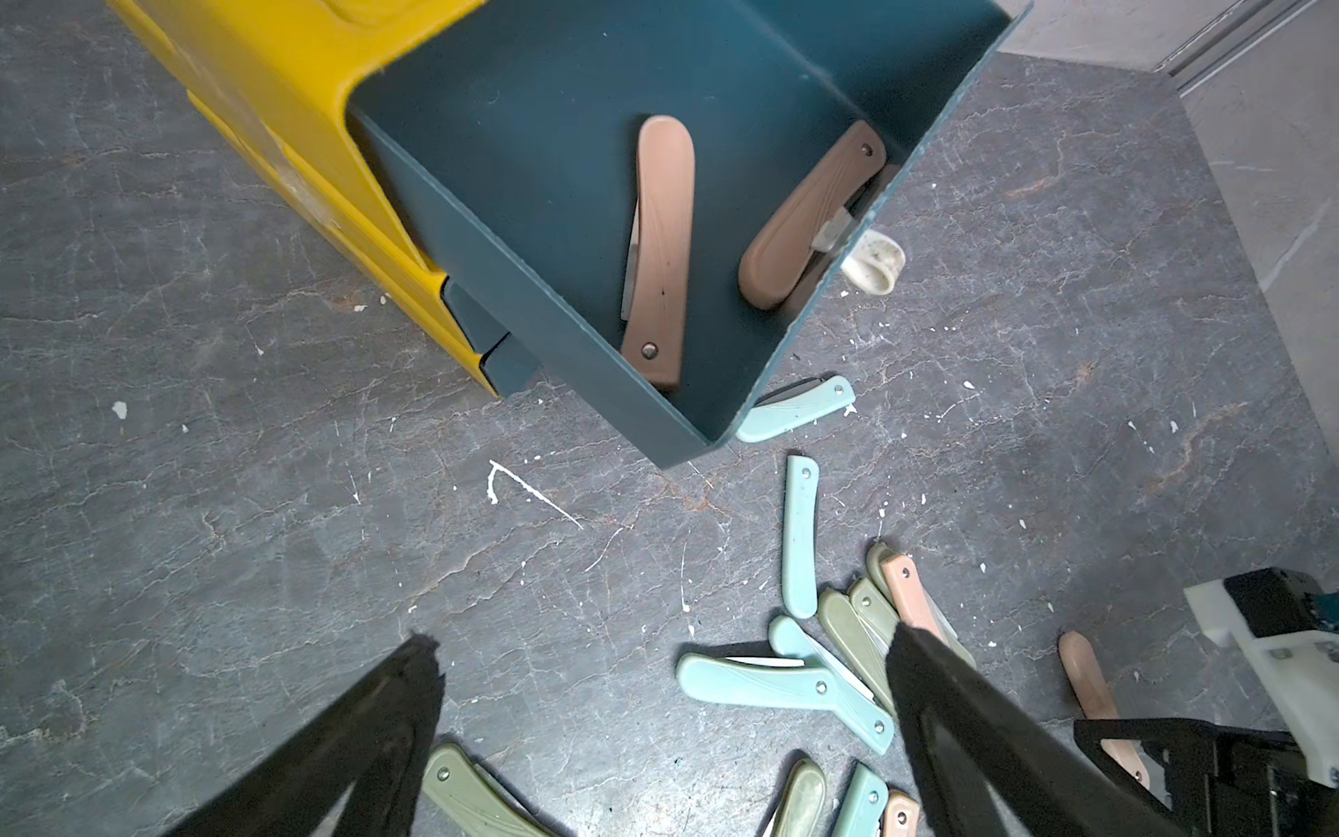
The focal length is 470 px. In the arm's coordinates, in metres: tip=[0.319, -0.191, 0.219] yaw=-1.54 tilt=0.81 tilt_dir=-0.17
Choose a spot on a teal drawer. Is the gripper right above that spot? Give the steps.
Teal drawer: at (550, 319)
Going straight down, the gripper lands at: (600, 598)
Error right in the image ≈ -0.029 m
Error up in the image ≈ 0.071 m
Image right, in the arm's axes = (cos(yaw), sin(yaw)) = (cos(-1.54), sin(-1.54)) = (0.031, -1.000)
Image up, in the arm's axes = (-sin(yaw), cos(yaw)) = (1.000, 0.031)
Move = error right × image right + error up × image up = -0.029 × (0.031, -1.000) + 0.071 × (1.000, 0.031) = (0.070, 0.031) m
New position = tip + move = (0.319, -0.191) + (0.070, 0.031) = (0.389, -0.160) m
Length of the move = √(0.070² + 0.031²) = 0.077 m
Lined up (within 0.02 m)? 0.077 ≥ 0.02, so no
